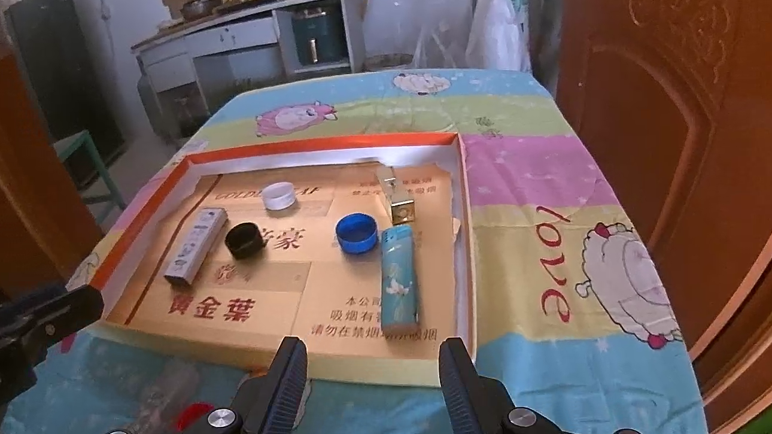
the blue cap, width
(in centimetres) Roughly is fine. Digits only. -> 3
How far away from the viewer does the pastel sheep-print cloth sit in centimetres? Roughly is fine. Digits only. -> 20
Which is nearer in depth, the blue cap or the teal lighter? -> teal lighter
